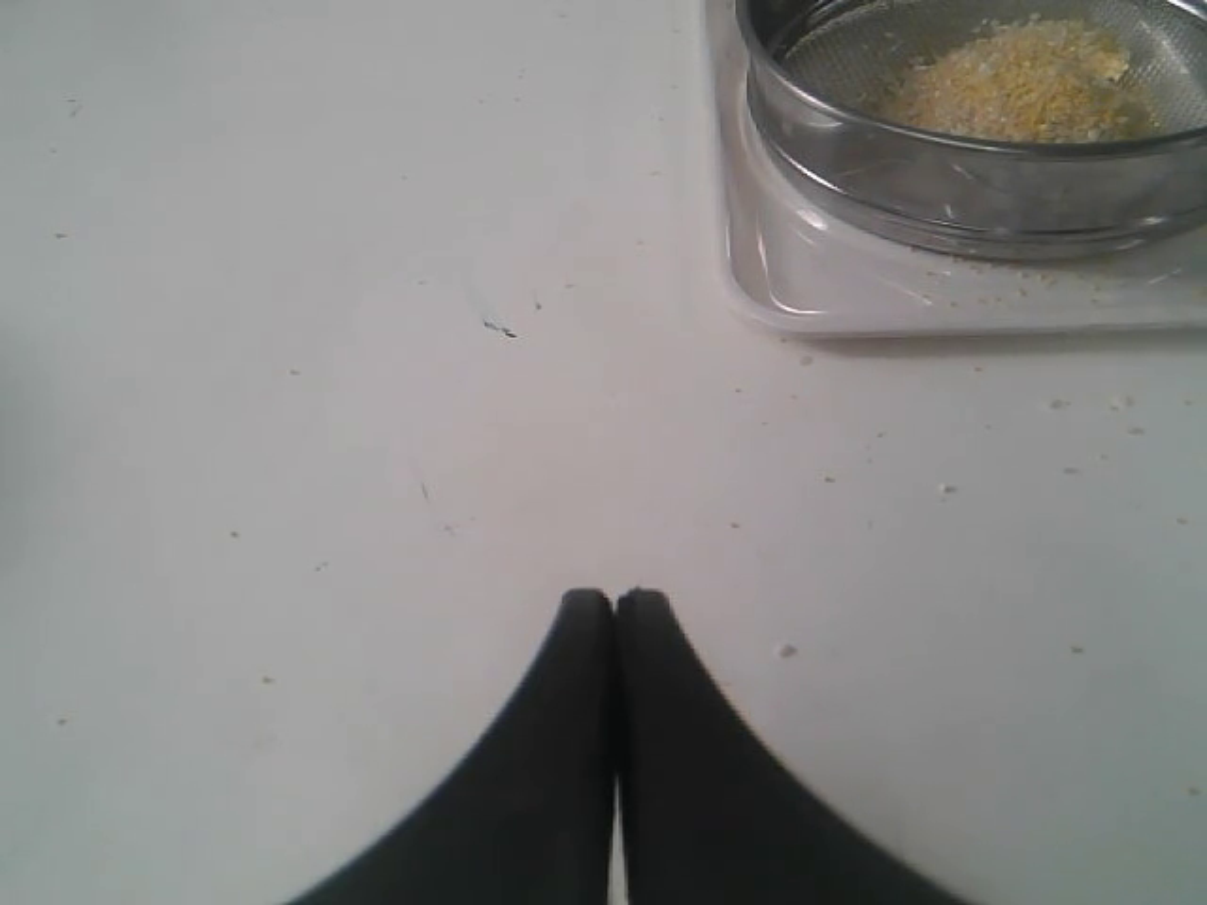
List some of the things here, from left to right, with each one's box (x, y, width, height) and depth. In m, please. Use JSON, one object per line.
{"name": "clear plastic tray", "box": [705, 0, 502, 337], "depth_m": 0.325}
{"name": "metal mesh sieve", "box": [768, 0, 439, 136], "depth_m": 0.414}
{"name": "yellow granule pile", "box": [881, 17, 271, 126], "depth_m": 0.344}

